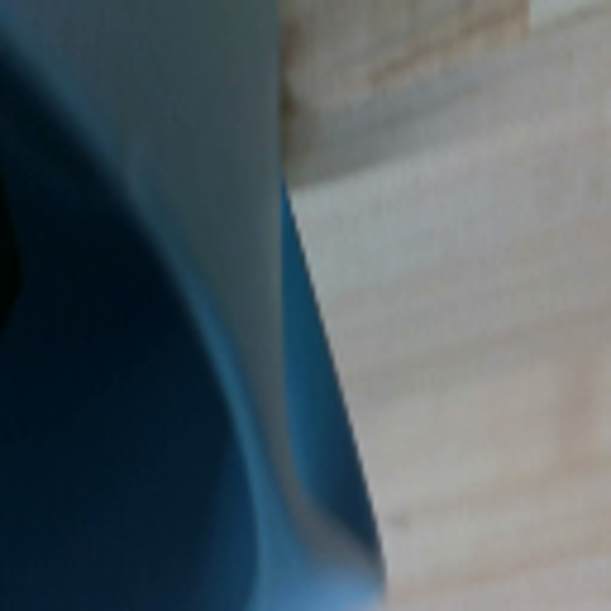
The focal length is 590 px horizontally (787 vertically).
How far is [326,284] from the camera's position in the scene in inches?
6.16

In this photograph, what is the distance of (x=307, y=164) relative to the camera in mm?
141

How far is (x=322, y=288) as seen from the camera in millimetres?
157

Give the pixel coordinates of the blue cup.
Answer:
(121,408)

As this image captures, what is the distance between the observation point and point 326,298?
0.521 feet
